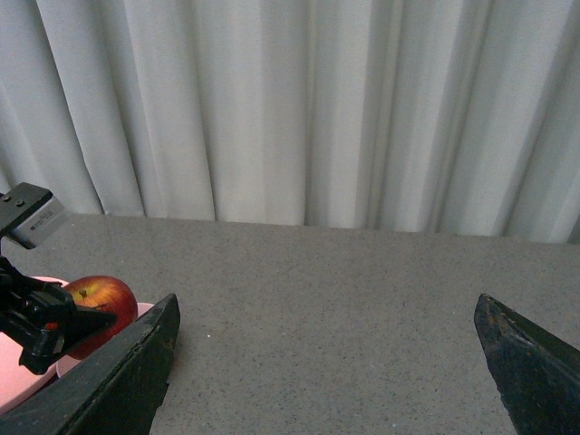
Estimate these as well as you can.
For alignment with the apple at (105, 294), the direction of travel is left.
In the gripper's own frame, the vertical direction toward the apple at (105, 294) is down.
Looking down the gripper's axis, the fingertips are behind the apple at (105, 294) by 0.19 meters.
